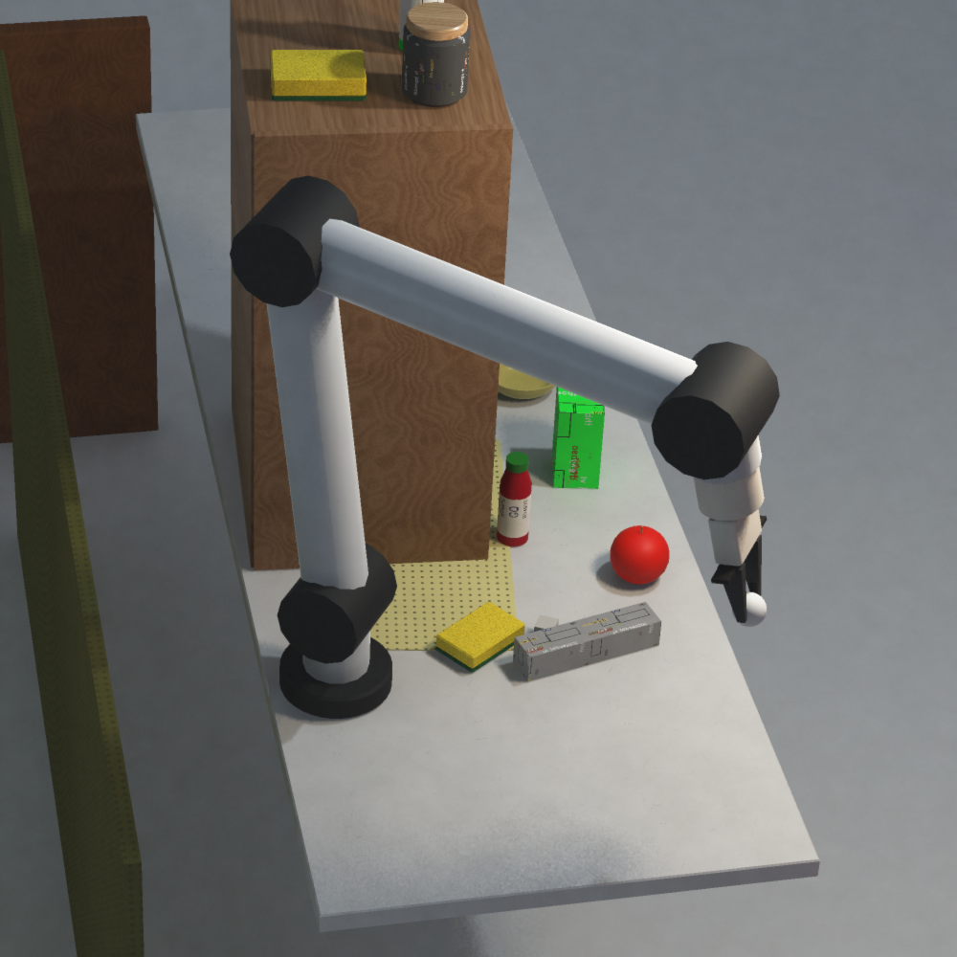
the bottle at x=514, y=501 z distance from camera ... 13.7 ft
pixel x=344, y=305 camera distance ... 12.8 ft
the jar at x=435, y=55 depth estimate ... 12.4 ft
